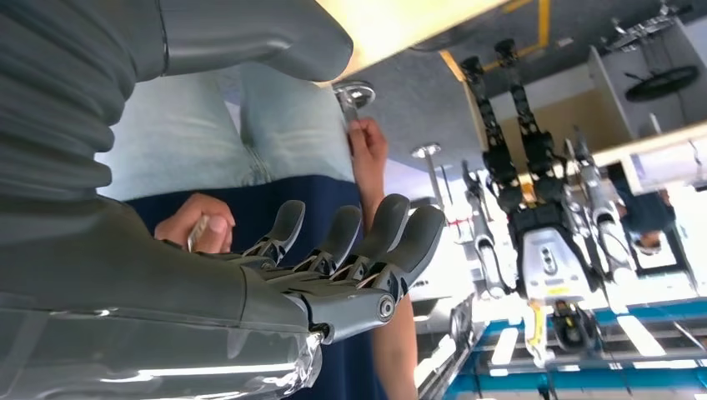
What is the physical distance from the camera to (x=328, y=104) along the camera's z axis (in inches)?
23.13

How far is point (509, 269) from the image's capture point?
1771 millimetres

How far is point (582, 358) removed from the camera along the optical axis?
131.35 inches

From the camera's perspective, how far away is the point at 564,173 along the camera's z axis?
181.8 cm

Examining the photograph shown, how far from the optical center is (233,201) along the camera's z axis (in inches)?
17.69

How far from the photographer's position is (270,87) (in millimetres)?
576

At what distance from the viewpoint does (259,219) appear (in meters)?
0.439

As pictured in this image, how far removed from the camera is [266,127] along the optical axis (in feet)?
1.812
